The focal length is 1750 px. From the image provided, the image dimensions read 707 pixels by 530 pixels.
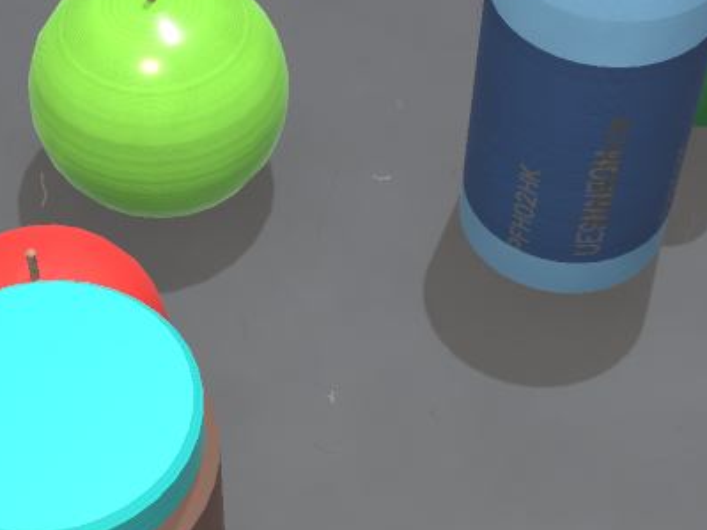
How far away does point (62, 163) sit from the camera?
0.527m

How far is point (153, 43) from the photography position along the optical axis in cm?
50.7

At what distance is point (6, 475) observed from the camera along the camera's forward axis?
359 mm

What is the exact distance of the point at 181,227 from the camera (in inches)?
21.96

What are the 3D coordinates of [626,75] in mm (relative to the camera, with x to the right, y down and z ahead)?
(72, -50, 472)

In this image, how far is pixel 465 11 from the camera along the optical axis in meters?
0.623

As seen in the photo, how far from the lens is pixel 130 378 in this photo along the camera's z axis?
1.230 ft

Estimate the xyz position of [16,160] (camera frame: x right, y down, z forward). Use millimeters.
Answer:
(-111, -34, 574)

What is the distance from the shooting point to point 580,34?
46.3cm

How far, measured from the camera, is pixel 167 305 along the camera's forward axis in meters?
0.538

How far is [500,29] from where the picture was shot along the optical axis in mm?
483
